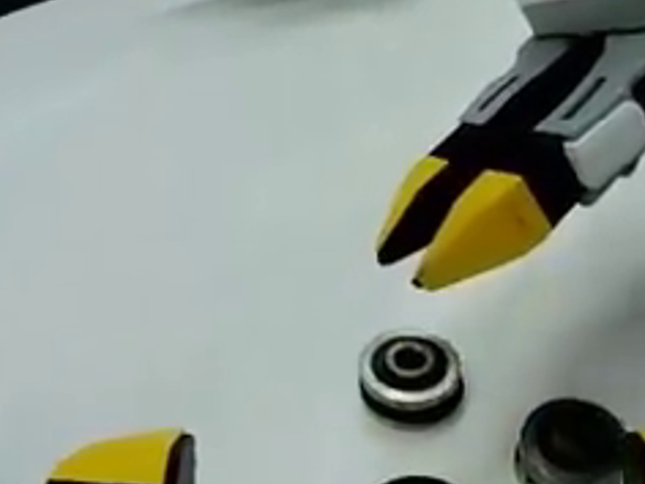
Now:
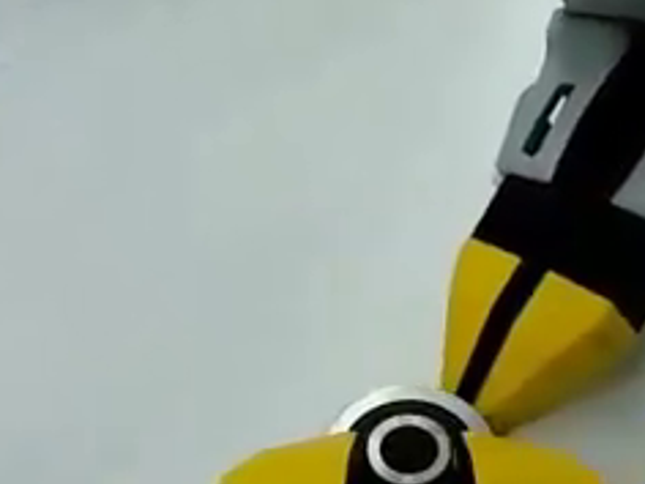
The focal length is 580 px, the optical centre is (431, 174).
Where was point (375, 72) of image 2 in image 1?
[417, 134]
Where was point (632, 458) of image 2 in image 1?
[547, 393]
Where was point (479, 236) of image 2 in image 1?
moved
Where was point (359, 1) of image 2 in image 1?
[410, 72]
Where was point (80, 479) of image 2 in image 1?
[200, 375]
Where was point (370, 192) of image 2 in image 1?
hidden
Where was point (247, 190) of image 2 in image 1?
[319, 211]
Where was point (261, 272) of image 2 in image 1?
[327, 264]
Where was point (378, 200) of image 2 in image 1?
hidden
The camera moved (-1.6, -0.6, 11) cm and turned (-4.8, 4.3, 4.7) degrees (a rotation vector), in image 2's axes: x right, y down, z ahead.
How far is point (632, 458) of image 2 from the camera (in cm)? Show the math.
In image 1: (547, 393)
Lens distortion: too large to triangulate
Estimated depth: about 13.8 cm
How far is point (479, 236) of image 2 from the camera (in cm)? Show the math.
In image 1: it moved, so can't triangulate
Estimated depth: about 16.4 cm
